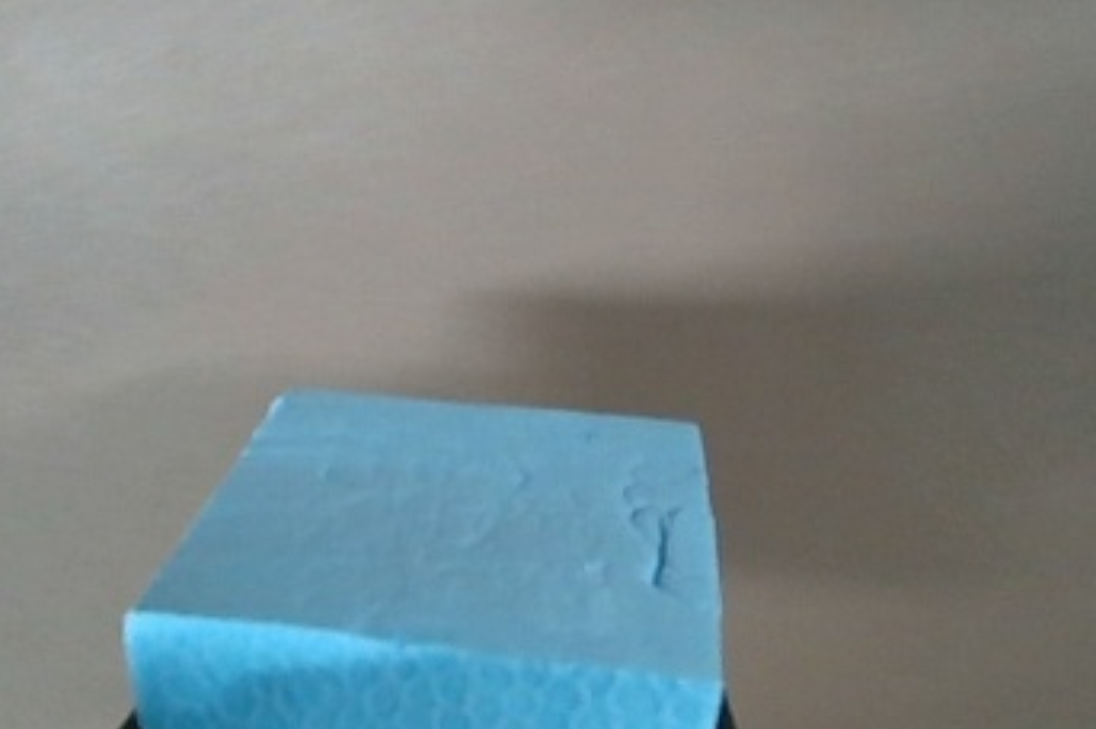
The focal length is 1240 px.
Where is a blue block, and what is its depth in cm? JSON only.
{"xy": [426, 647], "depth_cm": 12.7}
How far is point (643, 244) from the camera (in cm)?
22.3
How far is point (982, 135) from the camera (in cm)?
21.3
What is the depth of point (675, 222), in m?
0.22
